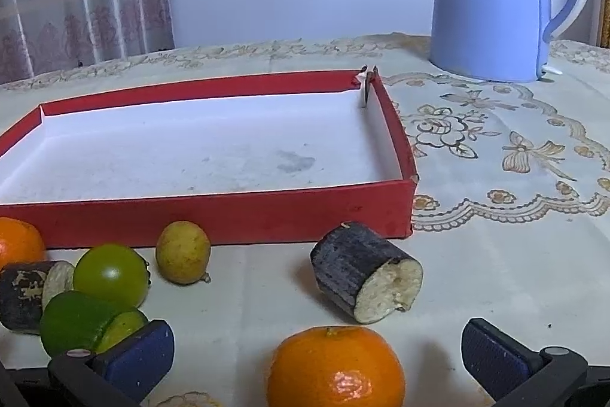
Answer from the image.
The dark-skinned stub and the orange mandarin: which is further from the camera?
the dark-skinned stub
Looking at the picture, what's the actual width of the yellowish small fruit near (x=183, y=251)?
2.7 centimeters
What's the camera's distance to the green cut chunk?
15.0 centimeters
